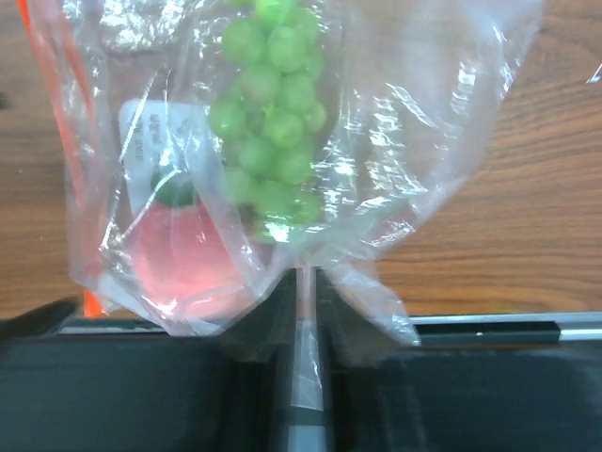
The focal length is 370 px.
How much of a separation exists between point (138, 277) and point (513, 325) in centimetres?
28.2

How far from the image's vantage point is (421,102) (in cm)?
20.3

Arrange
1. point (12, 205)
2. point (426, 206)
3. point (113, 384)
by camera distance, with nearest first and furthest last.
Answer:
point (113, 384) → point (426, 206) → point (12, 205)

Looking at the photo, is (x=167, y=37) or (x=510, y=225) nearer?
(x=167, y=37)

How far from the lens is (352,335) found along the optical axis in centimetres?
8.1

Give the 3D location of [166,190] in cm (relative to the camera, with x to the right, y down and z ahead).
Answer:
(-8.8, -2.6, 22.9)

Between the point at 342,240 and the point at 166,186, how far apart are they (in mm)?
116

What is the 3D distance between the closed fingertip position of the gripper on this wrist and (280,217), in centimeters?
7.5

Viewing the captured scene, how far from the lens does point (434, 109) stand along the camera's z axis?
0.671ft

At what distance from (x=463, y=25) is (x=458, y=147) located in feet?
0.207

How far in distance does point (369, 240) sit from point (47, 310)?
18.0cm

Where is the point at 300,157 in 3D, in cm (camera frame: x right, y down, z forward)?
(-0.5, -4.2, 20.8)

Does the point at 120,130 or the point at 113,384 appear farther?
the point at 120,130

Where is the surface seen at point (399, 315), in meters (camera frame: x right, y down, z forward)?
(0.070, 0.065, 0.284)

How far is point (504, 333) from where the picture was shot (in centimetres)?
28.7

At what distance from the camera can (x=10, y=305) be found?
30.4 cm

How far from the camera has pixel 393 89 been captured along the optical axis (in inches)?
7.93

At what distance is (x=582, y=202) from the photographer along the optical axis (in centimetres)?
22.9

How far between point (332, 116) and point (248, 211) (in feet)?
0.238

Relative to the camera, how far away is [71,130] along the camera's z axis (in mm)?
223

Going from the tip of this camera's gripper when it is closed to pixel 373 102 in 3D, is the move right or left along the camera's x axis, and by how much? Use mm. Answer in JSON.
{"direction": "right", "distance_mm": 38}

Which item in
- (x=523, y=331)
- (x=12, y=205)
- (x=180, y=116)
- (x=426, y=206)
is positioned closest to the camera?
(x=180, y=116)

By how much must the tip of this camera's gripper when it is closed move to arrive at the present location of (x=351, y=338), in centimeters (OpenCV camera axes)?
(1.1, 0.5, -7.1)

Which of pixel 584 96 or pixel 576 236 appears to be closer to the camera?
pixel 584 96

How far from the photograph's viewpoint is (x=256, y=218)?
0.721ft

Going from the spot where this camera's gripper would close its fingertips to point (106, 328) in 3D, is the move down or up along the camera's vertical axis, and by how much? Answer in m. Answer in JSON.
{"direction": "down", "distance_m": 0.064}

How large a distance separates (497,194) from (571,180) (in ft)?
0.142
